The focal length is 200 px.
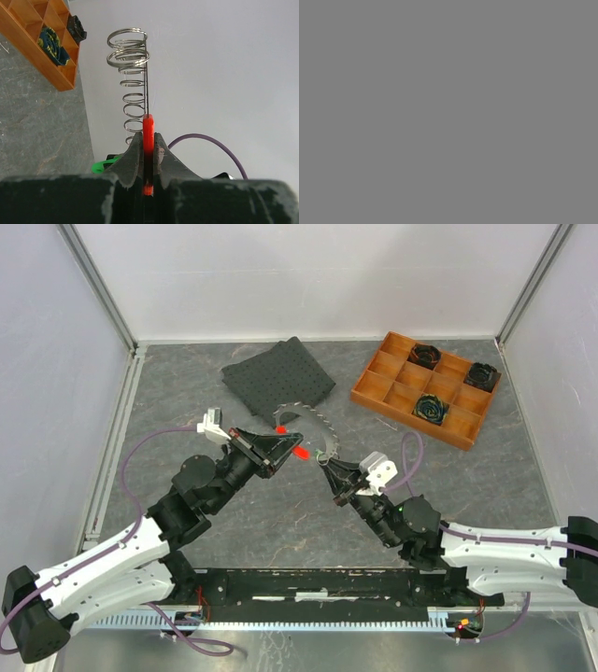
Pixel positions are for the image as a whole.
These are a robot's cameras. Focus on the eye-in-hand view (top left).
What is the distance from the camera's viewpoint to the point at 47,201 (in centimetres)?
3.1

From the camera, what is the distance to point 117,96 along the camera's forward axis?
2.624 feet

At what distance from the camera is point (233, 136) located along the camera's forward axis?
0.751m

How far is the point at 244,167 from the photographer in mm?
746

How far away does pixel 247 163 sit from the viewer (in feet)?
2.444

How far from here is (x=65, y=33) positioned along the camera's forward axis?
610mm

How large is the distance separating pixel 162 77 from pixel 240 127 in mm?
348

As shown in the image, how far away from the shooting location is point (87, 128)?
0.767 metres

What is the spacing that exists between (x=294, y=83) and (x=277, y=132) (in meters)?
0.193

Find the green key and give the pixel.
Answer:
(102,164)

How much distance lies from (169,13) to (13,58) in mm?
571

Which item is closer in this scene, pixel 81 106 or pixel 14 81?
pixel 14 81

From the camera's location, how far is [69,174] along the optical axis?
0.590 meters

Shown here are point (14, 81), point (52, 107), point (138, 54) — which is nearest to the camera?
point (138, 54)

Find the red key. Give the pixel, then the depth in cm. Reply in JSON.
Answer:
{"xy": [147, 128], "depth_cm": 11.0}

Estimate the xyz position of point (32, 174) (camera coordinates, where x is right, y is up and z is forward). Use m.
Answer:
(-0.258, -0.137, 0.445)

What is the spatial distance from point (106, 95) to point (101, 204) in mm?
794

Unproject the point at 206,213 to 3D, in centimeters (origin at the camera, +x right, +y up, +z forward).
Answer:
(0.8, -1.5, 3.0)

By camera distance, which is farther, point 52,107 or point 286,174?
point 286,174
